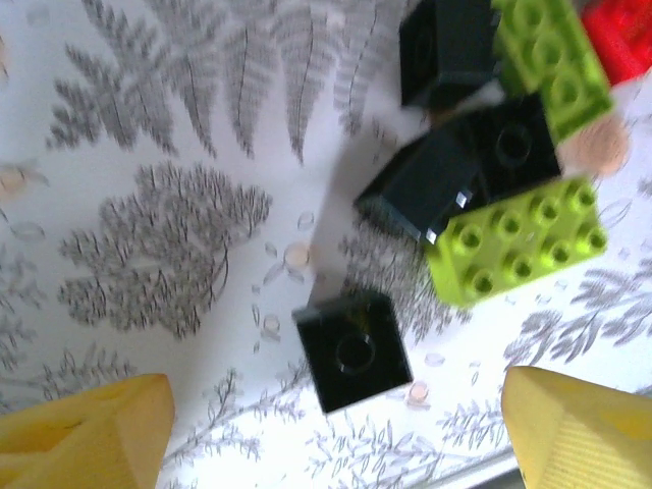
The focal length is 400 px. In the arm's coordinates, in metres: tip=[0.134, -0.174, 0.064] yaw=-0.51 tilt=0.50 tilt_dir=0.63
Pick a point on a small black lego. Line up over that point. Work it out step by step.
Small black lego: at (354, 349)
Spot straight below the gripper: (313, 354)
Gap right in the image: about 0.013 m
Gap up in the image: about 0.001 m
Image right, in the arm's axes = (cos(yaw), sin(yaw)) = (cos(-0.51), sin(-0.51)) = (0.873, -0.488)
Image up, in the arm's axes = (-sin(yaw), cos(yaw)) = (0.488, 0.873)
Move = gap right * image right + gap up * image up = 0.013 * (0.873, -0.488) + 0.001 * (0.488, 0.873) = (0.012, -0.005) m
Target = tip + move = (0.134, -0.174) + (0.012, -0.005) = (0.146, -0.179) m
Length of the move = sqrt(0.012^2 + (-0.005)^2) = 0.013 m
Lined up already (within 0.02 m)? 0.013 < 0.02, so yes
